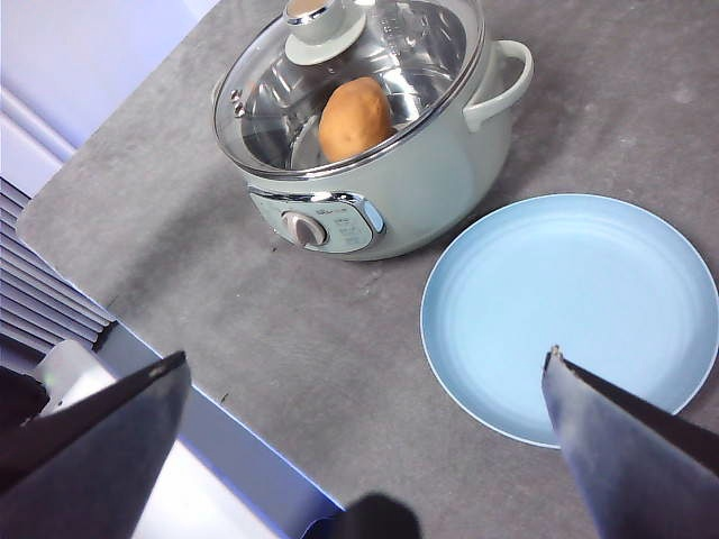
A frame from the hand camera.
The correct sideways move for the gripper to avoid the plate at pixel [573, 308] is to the left.
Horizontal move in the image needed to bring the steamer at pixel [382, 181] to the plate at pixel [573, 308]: right.
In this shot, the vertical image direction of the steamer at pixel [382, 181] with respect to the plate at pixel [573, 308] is up.
